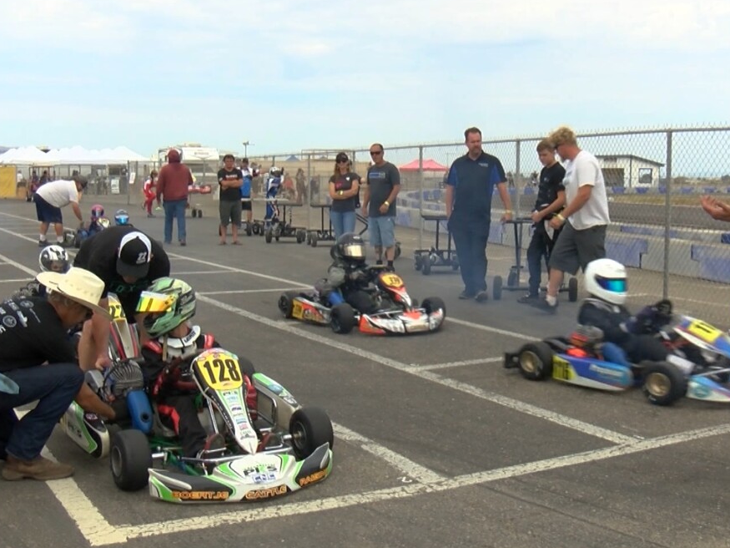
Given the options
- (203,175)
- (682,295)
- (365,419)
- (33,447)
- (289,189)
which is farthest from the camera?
(203,175)

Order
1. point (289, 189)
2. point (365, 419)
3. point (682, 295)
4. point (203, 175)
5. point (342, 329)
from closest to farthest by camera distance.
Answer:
point (365, 419), point (342, 329), point (682, 295), point (289, 189), point (203, 175)

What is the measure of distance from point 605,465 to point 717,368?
175 centimetres

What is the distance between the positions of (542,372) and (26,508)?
3.76 m

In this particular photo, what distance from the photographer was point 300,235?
62.4 feet

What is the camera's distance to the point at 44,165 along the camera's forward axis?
5063 centimetres

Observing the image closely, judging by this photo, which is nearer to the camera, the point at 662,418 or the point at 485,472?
the point at 485,472

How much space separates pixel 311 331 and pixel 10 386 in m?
4.45

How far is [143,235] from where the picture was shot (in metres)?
5.81

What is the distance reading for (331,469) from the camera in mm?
4620

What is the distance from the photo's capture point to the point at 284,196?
82.4 feet

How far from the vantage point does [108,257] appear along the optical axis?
575cm

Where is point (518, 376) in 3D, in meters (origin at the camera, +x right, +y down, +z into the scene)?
(1.18, 0.78, 6.76)

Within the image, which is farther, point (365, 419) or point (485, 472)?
point (365, 419)

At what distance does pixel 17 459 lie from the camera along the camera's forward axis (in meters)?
4.46

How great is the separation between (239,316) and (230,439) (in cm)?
500

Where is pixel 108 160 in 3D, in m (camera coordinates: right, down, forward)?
(-13.45, -5.94, 46.12)

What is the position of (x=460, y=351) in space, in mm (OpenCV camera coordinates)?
(837, 673, 7686)

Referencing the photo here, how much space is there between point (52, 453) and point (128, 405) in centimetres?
61

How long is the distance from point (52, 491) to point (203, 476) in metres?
0.82

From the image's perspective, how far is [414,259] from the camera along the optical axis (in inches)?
604

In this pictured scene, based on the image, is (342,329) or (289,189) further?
(289,189)

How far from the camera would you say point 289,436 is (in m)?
4.69
